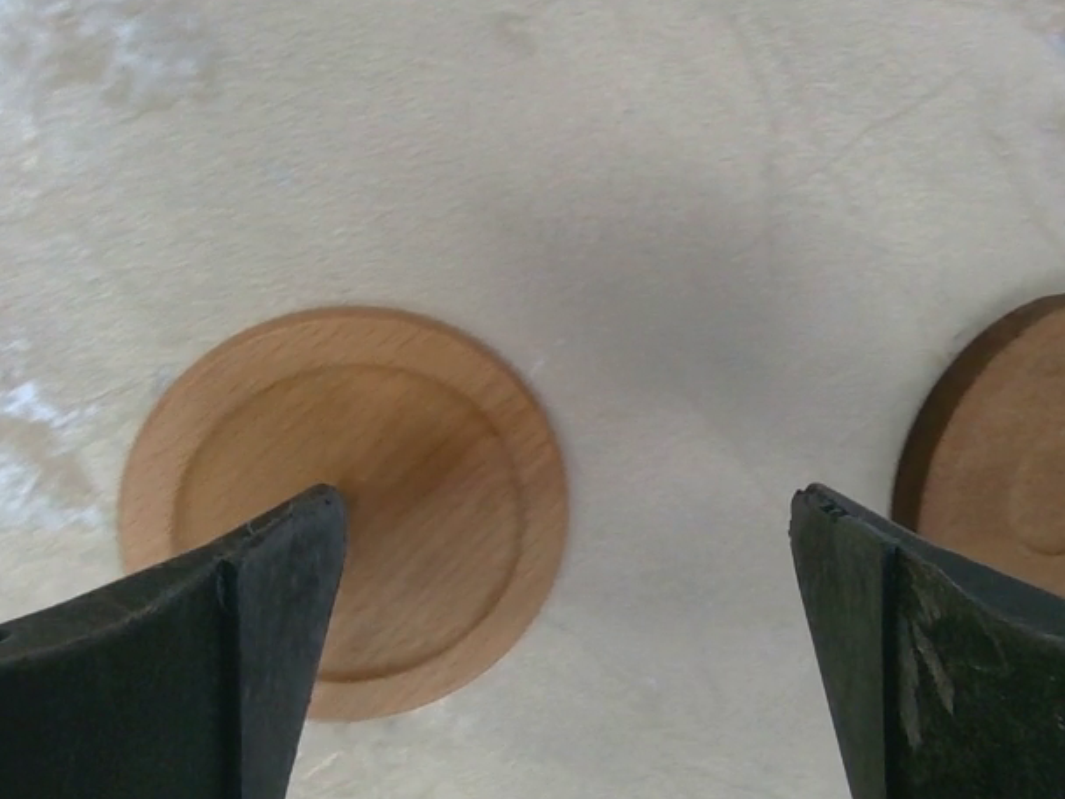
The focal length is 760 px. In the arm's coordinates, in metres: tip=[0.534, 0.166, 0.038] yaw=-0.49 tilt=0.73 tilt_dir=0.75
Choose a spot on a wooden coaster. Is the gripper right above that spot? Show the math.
Wooden coaster: at (361, 400)
Where the gripper would land: (539, 469)
Gap right in the image: about -0.038 m
Gap up in the image: about 0.018 m
Image right, in the arm's axes = (cos(yaw), sin(yaw)) = (cos(-0.49), sin(-0.49)) = (0.882, -0.471)
Image up, in the arm's axes = (-sin(yaw), cos(yaw)) = (0.471, 0.882)
Move = gap right * image right + gap up * image up = -0.038 * (0.882, -0.471) + 0.018 * (0.471, 0.882) = (-0.025, 0.034) m
New position = tip + move = (0.534, 0.166) + (-0.025, 0.034) = (0.509, 0.200) m
Length of the move = sqrt((-0.025)^2 + 0.034^2) = 0.042 m
Lined up (within 0.02 m)? 0.042 >= 0.02, so no
